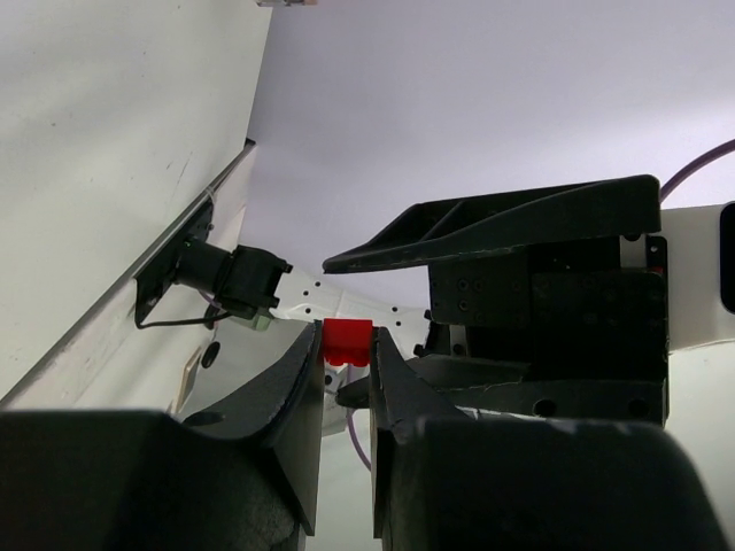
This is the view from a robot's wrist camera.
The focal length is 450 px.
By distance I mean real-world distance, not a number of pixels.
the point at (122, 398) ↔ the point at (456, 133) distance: 636 mm
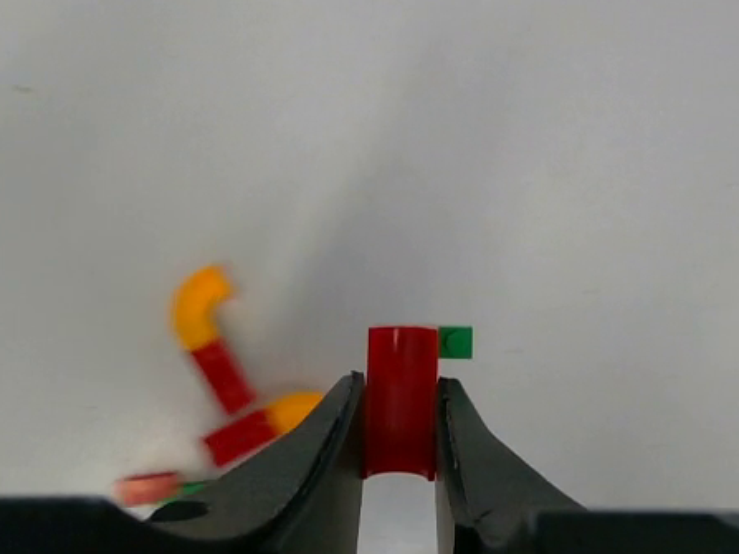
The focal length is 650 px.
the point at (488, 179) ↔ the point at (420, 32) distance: 91 mm
